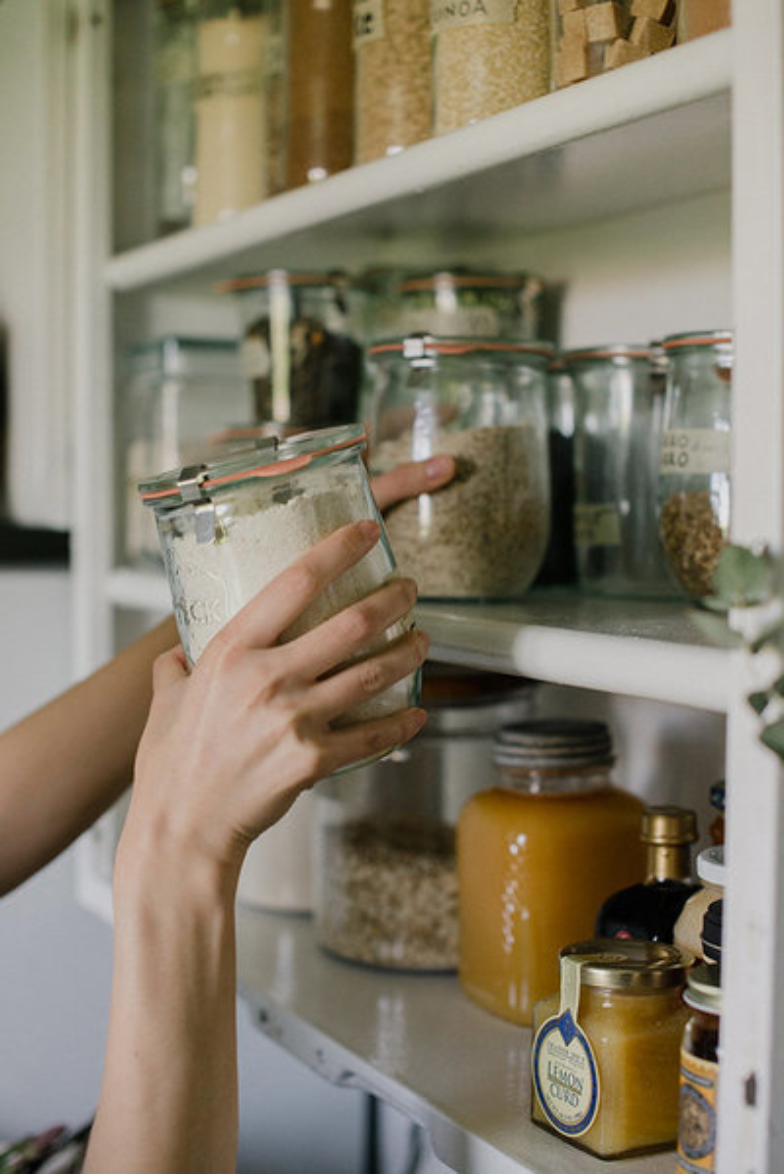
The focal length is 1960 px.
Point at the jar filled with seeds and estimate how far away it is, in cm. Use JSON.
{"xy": [408, 826], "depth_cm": 117.9}
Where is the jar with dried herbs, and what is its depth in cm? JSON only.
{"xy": [696, 457], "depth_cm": 97.7}
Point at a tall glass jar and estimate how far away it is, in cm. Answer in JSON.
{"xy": [269, 538], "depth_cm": 88.5}
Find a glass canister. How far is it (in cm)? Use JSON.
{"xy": [539, 861], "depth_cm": 103.9}
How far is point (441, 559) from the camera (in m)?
1.03
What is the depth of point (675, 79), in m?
0.84
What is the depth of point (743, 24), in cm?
80.5
